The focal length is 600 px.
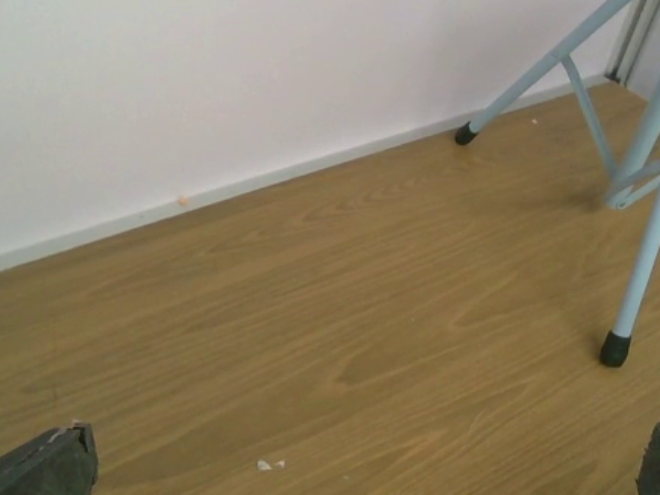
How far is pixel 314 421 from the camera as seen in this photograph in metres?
0.412

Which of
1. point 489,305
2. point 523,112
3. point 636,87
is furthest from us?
point 636,87

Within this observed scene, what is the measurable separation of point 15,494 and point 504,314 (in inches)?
17.69

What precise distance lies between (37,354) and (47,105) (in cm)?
18.8

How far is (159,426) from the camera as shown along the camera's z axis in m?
0.405

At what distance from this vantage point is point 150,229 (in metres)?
0.539

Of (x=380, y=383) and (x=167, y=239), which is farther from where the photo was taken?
(x=167, y=239)

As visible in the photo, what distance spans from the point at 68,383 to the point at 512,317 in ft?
1.120

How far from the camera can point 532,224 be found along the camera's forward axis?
1.857 ft

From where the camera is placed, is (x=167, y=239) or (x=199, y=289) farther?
(x=167, y=239)

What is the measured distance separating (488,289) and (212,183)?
0.284 meters

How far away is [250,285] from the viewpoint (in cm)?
49.8

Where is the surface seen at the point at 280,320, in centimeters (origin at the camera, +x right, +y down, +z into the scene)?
(-3.8, 5.8, 47.3)

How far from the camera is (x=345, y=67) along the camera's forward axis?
586 millimetres

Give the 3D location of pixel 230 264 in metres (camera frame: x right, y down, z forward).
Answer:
(-0.084, 0.014, 0.514)

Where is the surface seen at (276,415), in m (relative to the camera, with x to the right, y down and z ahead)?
(-0.037, 0.116, 0.413)

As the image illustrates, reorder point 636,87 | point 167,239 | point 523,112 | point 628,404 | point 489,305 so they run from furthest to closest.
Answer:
point 636,87 → point 523,112 → point 167,239 → point 489,305 → point 628,404

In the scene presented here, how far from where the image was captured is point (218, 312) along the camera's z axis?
0.476 meters

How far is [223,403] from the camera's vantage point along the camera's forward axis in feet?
1.375

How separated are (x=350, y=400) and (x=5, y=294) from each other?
28.7 centimetres

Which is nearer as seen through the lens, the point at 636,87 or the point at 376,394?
the point at 376,394

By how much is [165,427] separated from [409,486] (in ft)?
0.548

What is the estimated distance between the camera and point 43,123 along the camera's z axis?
0.469 metres
